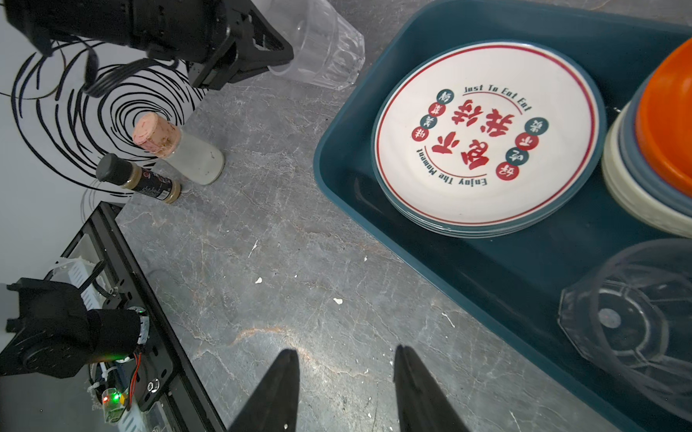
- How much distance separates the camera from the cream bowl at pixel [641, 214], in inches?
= 7.3
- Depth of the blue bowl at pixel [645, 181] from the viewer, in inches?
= 6.7
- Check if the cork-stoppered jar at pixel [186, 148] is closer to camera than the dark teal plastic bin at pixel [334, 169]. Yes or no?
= no
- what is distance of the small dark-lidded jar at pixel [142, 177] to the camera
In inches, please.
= 16.0
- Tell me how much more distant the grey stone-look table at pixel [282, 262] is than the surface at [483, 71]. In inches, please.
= 2.5
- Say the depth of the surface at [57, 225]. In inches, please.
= 20.4
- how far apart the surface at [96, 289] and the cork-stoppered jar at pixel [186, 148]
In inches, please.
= 10.5
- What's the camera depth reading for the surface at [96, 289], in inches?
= 16.6
